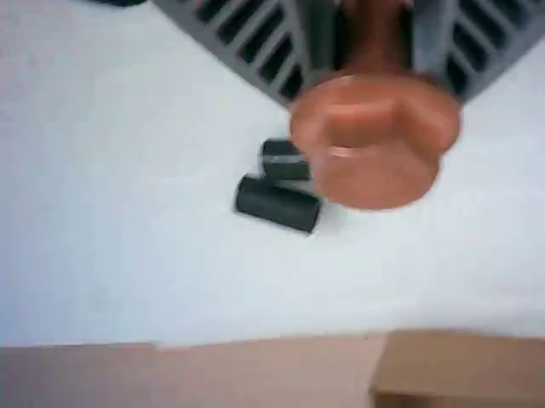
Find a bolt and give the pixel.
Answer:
(375,140)

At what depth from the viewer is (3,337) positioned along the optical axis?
24.0 cm
